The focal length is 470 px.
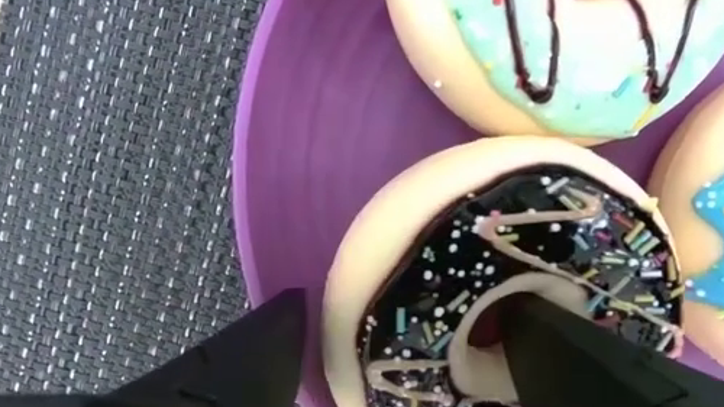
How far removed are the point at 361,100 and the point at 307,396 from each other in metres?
0.071

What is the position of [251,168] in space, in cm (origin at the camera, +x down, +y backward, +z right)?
(-0.8, -10.5, -2.5)

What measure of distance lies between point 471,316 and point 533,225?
2.0 cm

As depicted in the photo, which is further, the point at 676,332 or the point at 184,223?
the point at 184,223

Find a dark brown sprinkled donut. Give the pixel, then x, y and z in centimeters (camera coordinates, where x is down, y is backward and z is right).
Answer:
(397, 275), at (1.3, -8.4, 0.6)

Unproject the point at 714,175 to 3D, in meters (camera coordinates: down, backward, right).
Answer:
(-0.006, -0.100, 0.076)

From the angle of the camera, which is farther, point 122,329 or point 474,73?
point 122,329

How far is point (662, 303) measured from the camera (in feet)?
0.297

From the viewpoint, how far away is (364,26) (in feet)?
0.369

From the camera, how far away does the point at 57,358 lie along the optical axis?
130 millimetres

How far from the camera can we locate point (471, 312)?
8.7 centimetres

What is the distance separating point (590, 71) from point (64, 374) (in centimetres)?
15.5

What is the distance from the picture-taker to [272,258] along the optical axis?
11.0 cm

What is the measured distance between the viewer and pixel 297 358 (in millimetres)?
95

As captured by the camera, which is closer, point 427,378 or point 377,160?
point 427,378

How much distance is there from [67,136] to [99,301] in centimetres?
4.6

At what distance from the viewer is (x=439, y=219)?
3.27 inches

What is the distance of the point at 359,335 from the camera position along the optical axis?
3.43 inches
